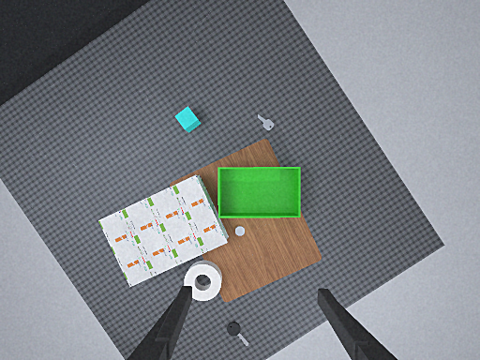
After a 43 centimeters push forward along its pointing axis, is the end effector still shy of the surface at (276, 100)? No
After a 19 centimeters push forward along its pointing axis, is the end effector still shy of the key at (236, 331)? Yes
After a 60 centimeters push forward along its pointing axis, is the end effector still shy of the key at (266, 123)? No
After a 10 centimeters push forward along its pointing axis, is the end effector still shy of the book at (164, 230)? Yes
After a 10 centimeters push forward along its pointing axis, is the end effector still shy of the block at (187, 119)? Yes
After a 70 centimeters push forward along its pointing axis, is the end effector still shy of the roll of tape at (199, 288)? No
